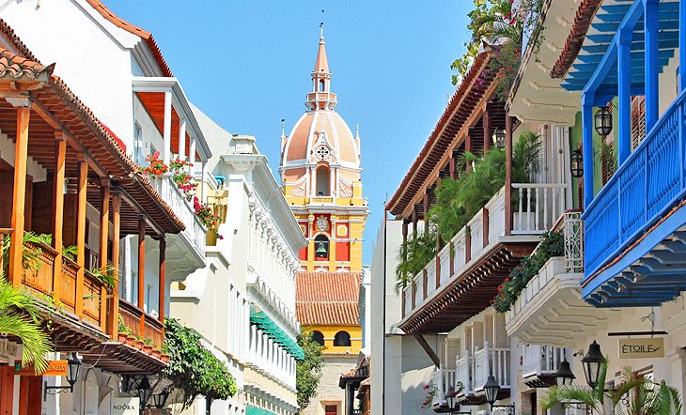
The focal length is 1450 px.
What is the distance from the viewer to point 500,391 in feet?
89.9

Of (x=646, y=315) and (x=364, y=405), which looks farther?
(x=364, y=405)

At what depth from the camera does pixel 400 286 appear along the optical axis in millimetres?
35156

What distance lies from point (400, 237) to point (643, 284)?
98.7 feet

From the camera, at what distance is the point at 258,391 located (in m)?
54.9

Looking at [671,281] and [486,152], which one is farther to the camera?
[486,152]

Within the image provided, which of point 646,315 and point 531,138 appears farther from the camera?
point 531,138

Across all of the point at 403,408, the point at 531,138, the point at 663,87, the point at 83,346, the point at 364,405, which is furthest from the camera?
the point at 364,405

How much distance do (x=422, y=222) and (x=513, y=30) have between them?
860 inches

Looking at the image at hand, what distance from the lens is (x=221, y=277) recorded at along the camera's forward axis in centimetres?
4362

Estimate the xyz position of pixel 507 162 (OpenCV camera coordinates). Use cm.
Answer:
(245, -66, 2162)

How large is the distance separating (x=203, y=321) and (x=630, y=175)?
98.8 feet

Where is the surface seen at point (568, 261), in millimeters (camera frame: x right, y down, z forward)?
(2560, 615, 16547)

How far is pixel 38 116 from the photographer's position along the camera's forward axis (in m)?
16.4

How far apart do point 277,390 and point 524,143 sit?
43061 millimetres

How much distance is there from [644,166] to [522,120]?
831cm

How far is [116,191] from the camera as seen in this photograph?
68.4ft

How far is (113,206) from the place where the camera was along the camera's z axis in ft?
68.7

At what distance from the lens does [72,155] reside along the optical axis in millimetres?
18922

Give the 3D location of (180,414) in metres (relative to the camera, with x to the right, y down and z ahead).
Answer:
(-4.15, 5.31, 37.25)

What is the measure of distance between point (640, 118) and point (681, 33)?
5.76 meters

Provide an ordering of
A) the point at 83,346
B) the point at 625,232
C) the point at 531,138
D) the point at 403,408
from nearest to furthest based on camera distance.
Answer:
the point at 625,232 < the point at 83,346 < the point at 531,138 < the point at 403,408

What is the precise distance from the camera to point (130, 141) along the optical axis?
1075 inches
